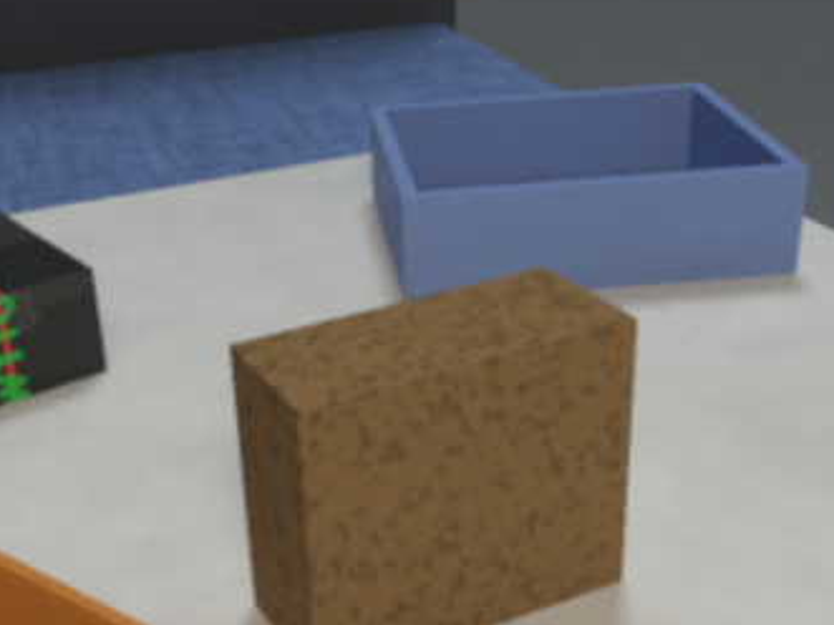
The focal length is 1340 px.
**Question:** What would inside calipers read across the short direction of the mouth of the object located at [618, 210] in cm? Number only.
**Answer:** 10

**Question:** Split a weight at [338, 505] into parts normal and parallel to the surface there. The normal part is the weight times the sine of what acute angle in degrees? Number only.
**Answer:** 0

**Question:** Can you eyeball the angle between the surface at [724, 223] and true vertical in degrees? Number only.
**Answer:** 0

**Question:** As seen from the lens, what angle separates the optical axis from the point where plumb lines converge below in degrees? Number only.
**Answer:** 66

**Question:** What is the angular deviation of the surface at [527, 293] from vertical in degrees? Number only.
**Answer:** 90

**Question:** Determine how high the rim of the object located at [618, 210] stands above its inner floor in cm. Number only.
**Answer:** 3

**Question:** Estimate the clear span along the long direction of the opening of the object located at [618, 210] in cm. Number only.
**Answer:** 12

